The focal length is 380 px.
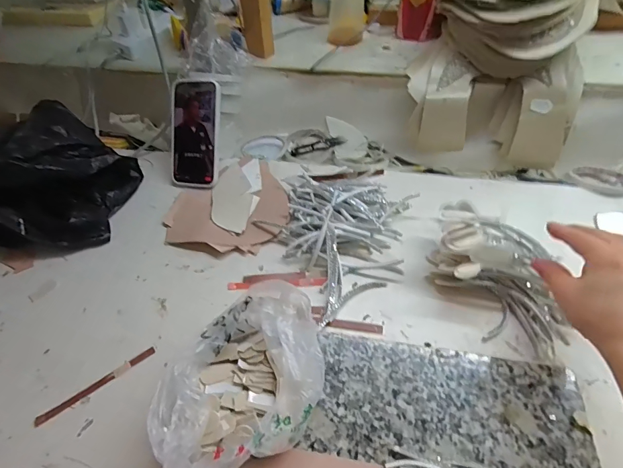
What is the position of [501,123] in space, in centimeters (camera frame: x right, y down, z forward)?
(30.3, -17.7, 64.4)

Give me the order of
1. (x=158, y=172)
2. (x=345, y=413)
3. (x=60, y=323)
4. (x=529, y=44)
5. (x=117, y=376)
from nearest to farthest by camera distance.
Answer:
(x=345, y=413) → (x=117, y=376) → (x=60, y=323) → (x=529, y=44) → (x=158, y=172)

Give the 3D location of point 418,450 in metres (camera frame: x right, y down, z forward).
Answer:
(0.096, 0.196, 0.358)

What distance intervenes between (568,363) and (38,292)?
0.654m

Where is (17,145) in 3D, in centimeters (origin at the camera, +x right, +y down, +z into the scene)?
(-46.1, -13.8, 56.2)

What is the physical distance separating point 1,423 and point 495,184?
714 mm

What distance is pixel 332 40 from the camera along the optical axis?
2.439 ft

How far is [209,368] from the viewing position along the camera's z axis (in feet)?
1.248

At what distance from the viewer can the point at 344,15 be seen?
2.325ft

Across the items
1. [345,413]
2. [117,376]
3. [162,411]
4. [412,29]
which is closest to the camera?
[162,411]

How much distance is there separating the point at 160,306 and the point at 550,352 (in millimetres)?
458

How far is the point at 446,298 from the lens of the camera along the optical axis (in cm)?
49.1

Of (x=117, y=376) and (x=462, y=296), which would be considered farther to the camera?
(x=462, y=296)

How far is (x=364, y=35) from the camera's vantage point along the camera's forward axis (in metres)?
0.765

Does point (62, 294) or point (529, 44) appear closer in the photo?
point (62, 294)

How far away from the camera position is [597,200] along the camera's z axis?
1.936 ft

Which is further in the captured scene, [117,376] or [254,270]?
[254,270]

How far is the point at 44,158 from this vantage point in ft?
1.858

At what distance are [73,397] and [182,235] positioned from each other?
241 mm

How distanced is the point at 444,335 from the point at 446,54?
17.32 inches

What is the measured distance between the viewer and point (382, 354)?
417 millimetres

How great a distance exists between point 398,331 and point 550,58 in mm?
451

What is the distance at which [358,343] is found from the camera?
1.401 ft
